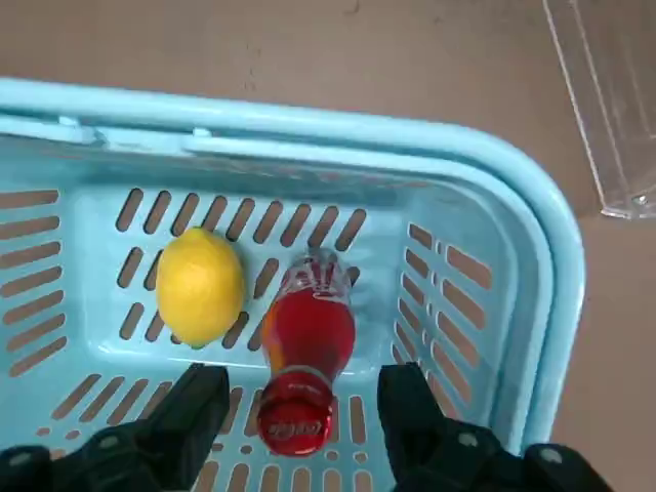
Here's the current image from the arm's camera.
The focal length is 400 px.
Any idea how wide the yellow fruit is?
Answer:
2.4 inches
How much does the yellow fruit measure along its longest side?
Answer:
3.4 inches
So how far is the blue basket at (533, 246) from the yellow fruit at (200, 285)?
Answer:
8.0 inches
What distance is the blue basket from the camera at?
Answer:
5.5 inches
